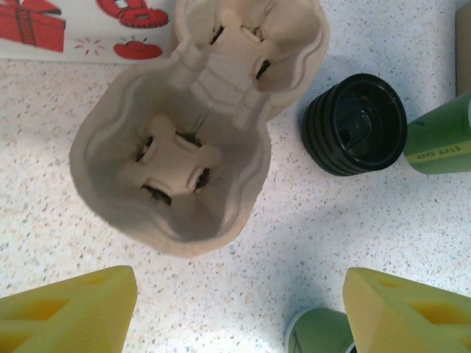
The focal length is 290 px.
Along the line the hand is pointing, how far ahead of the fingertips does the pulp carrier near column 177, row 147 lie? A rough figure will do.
about 124 mm
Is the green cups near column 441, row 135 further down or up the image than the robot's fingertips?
up
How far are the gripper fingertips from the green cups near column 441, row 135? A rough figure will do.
about 273 mm
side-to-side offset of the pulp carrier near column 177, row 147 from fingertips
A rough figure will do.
left: 45 mm
